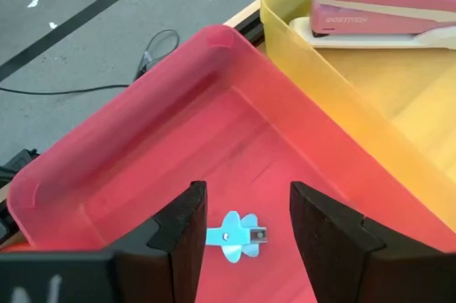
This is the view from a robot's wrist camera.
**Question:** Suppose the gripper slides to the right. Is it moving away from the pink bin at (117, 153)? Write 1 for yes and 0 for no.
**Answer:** 1

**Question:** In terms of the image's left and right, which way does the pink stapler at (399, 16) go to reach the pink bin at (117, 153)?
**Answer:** left

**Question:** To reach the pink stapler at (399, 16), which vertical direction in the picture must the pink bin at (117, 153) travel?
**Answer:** up

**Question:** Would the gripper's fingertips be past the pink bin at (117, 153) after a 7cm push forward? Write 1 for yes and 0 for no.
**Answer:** 0

